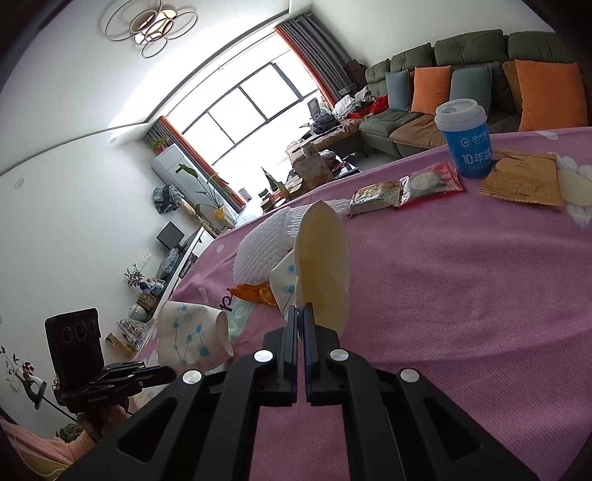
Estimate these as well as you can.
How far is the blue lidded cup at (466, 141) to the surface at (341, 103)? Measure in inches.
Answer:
approx. 109.4 inches
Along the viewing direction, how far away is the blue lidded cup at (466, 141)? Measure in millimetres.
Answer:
approx. 136 millimetres
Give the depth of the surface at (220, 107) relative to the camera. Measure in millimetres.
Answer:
approx. 3724 millimetres
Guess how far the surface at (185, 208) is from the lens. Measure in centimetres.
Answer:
approx. 288.8 centimetres
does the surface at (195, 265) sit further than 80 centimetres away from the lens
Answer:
nope
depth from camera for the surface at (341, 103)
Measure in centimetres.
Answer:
approx. 226.0 centimetres
